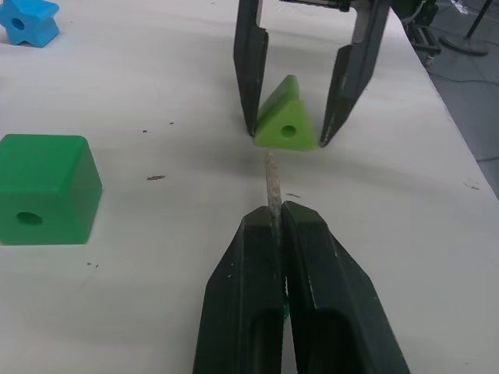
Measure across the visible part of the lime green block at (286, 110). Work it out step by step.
Actual size ≈ 3.8 cm
Opposite edges: (286, 76), (286, 149)
Size in pixels = 149 − 76 = 73 px
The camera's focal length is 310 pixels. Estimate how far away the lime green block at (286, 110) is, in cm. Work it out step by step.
Distance from the camera = focal length × actual size ÷ size in pixels = 310 × 3.8 ÷ 73 = 16.1 cm
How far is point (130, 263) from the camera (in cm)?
10.8
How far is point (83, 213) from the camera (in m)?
0.110
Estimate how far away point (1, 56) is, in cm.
19.8
